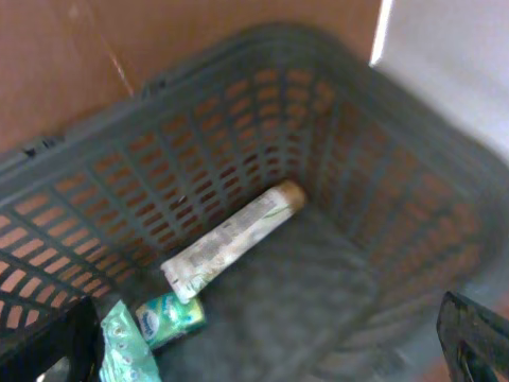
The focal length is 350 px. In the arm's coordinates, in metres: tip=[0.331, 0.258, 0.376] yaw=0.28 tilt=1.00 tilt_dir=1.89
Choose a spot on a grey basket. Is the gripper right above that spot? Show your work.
Grey basket: at (59, 224)
Spot straight below the gripper: (287, 379)
Gap right in the image ≈ -0.219 m
Gap up in the image ≈ 0.124 m
Image right, in the arm's axes = (cos(yaw), sin(yaw)) = (cos(0.28), sin(0.28)) = (0.961, 0.276)
Image up, in the arm's axes = (-sin(yaw), cos(yaw)) = (-0.276, 0.961)
Move = gap right × image right + gap up × image up = -0.219 × (0.961, 0.276) + 0.124 × (-0.276, 0.961) = (-0.245, 0.059) m
New position = tip + move = (0.331, 0.258) + (-0.245, 0.059) = (0.086, 0.317) m
Distance to move = √((-0.245)² + 0.059²) = 0.252 m
Lined up (within 0.02 m)? 0.252 ≥ 0.02, so no
